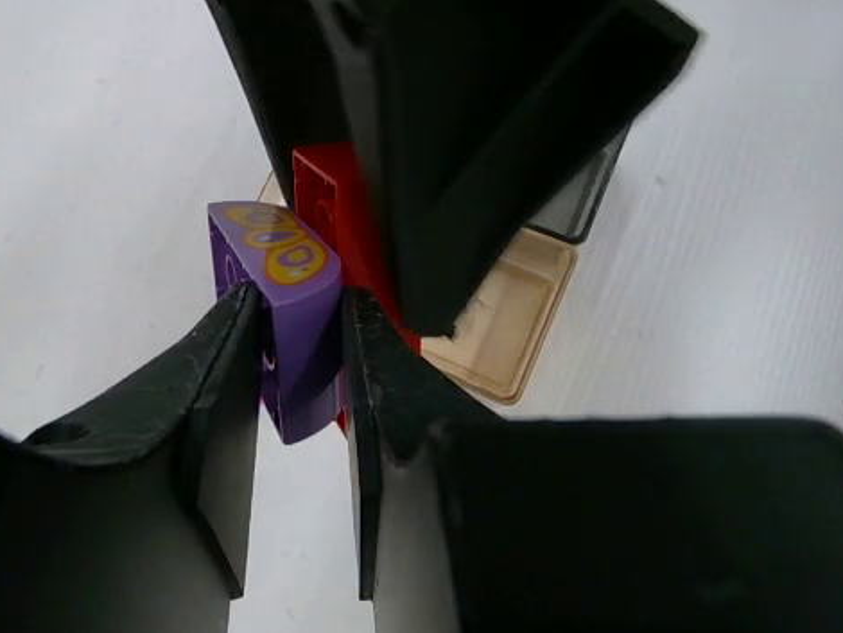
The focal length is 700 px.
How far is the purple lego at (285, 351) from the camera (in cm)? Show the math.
Physical size ≈ 5.5 cm
Opposite edges: (270, 204), (295, 440)
Apparent size = sqrt((295 - 270)^2 + (440 - 204)^2) = 237 px
Depth = focal length * physical size / apparent size = 700 * 5.5 / 237 = 16.2 cm
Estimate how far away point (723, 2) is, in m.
0.410
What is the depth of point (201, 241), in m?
0.444
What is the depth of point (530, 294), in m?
0.386
